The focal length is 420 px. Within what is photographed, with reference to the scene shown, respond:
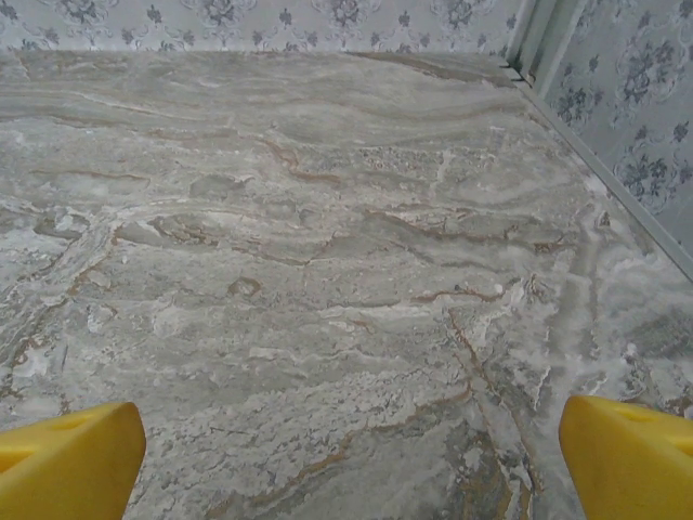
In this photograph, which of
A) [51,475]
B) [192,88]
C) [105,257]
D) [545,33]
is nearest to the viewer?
[51,475]

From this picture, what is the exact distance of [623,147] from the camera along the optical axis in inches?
14.21

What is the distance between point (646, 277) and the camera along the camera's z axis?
22.3 centimetres

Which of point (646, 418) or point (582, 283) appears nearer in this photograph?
point (646, 418)

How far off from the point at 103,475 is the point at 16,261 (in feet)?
0.547

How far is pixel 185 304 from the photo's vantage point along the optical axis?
189 millimetres

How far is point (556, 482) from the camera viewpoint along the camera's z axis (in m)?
0.151

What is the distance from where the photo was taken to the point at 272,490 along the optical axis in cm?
14.2

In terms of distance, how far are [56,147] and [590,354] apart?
1.041ft

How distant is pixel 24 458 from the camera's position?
2.77 inches

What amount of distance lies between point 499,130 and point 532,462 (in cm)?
23.8

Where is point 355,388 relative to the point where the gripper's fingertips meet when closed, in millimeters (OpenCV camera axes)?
(2, 16, 76)

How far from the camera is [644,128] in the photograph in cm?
33.9

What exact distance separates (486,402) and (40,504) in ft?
0.486

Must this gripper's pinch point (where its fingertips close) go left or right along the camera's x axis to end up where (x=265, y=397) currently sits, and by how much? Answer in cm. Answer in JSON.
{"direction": "left", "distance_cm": 3.3}

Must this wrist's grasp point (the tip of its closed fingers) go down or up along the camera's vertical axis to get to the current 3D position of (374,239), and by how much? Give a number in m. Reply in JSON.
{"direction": "up", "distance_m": 0.046}

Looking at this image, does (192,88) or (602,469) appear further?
(192,88)

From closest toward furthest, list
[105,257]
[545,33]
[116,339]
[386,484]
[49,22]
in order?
[386,484] → [116,339] → [105,257] → [49,22] → [545,33]

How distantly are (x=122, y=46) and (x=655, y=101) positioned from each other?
46.0cm

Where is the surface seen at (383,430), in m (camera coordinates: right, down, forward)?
(0.014, 0.064, 0.159)

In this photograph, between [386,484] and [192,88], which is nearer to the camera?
[386,484]

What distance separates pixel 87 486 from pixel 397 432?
10.9 cm

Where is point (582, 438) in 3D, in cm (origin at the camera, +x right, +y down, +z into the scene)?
(4.9, 3.7, 8.7)

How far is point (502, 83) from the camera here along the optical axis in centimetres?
36.6

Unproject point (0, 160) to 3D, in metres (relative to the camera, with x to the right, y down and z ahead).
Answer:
(-0.204, -0.059, 0.246)

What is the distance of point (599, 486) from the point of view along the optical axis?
8.2 centimetres

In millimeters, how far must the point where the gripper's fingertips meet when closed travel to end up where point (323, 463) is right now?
68
